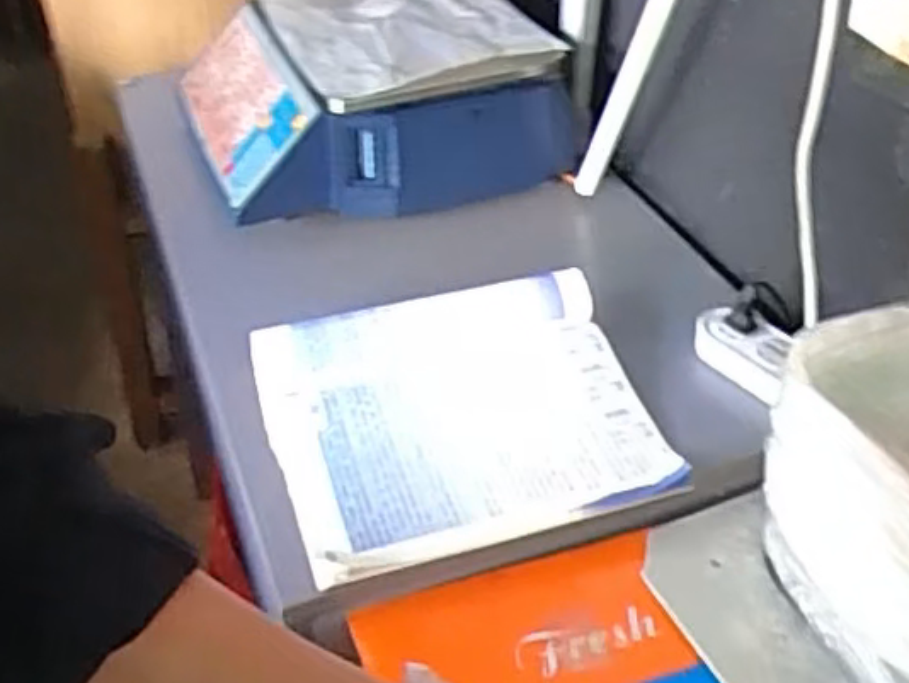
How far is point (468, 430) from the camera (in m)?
0.840
